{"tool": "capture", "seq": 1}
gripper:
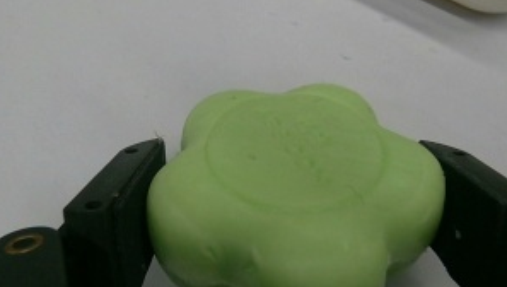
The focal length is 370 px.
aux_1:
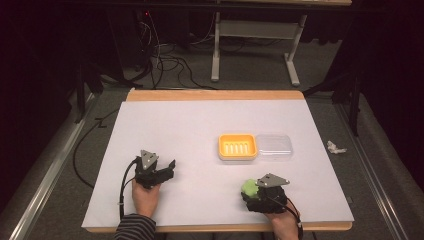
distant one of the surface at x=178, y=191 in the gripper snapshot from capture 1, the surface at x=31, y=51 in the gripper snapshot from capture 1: The surface at x=31, y=51 in the gripper snapshot from capture 1
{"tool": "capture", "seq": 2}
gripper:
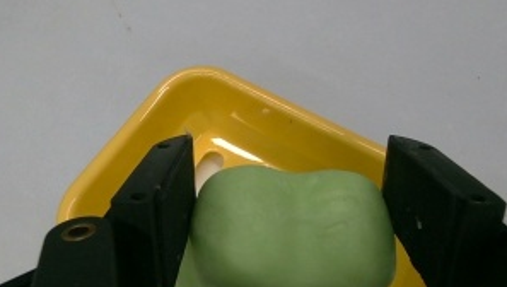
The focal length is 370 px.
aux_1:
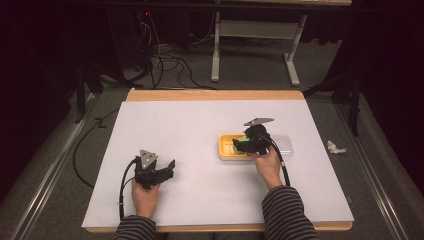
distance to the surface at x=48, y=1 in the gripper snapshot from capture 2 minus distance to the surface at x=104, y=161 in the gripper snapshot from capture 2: 9.6 centimetres
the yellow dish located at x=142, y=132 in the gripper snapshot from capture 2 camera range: 15.0 centimetres
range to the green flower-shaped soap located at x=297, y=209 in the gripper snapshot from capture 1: 6.4 centimetres
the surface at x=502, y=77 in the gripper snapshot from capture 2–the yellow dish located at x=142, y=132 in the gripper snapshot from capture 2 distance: 18.4 centimetres
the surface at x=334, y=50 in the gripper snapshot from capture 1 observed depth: 14.4 centimetres
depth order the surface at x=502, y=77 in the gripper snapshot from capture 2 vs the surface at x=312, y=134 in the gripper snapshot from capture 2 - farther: The surface at x=502, y=77 in the gripper snapshot from capture 2
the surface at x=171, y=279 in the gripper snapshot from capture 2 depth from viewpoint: 7.8 centimetres
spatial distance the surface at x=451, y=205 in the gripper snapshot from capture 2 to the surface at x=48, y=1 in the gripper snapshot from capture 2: 25.7 centimetres
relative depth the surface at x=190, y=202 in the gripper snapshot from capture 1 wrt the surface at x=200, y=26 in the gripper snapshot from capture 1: -8.4 centimetres
